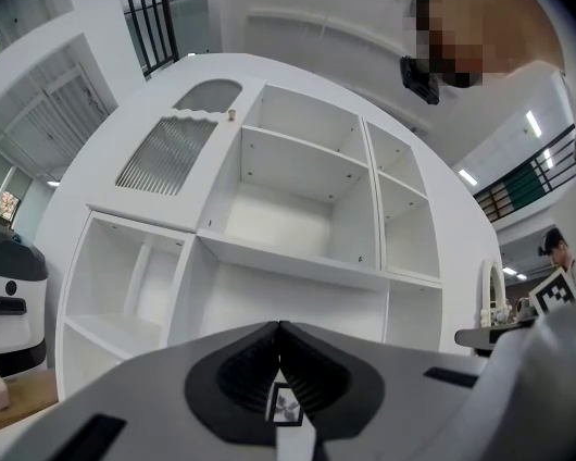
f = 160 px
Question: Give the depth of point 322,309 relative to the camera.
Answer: 0.557 m.

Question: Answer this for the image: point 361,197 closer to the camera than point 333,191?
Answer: Yes.

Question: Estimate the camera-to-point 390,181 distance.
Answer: 0.484 m.

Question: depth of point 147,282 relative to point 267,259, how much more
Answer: 0.086 m.

